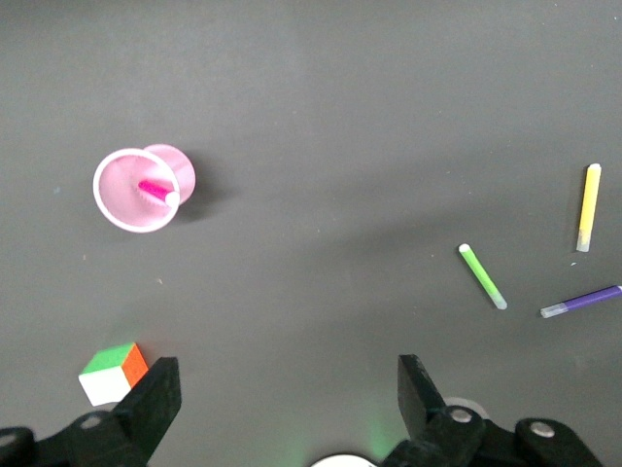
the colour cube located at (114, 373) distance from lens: 52 centimetres.
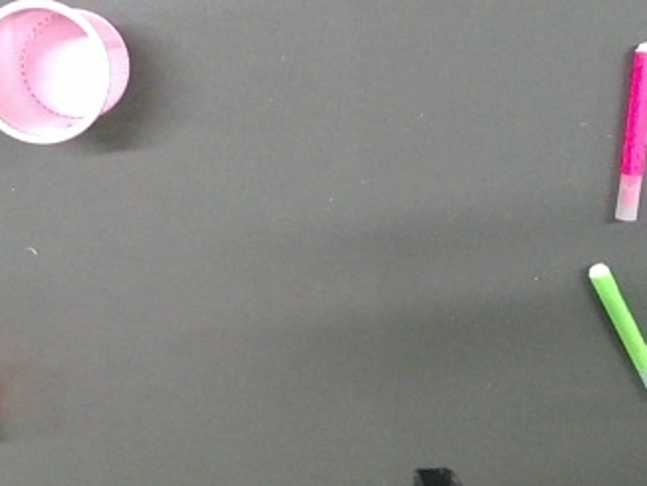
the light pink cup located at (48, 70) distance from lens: 55 centimetres.
